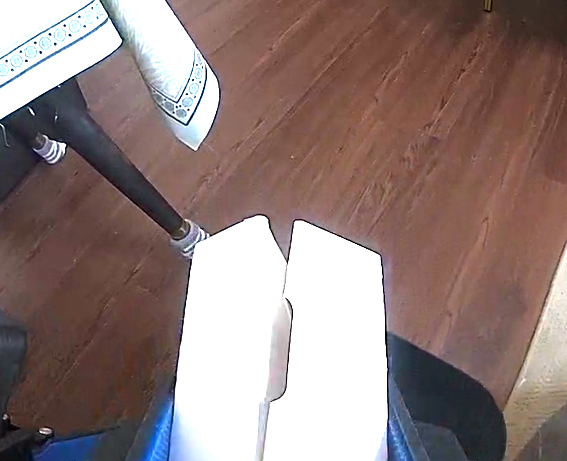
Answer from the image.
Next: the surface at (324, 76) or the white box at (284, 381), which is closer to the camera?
the white box at (284, 381)
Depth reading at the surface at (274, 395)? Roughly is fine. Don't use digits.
ninety-two millimetres
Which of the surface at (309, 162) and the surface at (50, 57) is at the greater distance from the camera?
the surface at (309, 162)
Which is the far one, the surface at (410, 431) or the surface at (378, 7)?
the surface at (378, 7)
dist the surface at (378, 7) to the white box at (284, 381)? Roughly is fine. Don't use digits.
one thousand two hundred forty-four millimetres
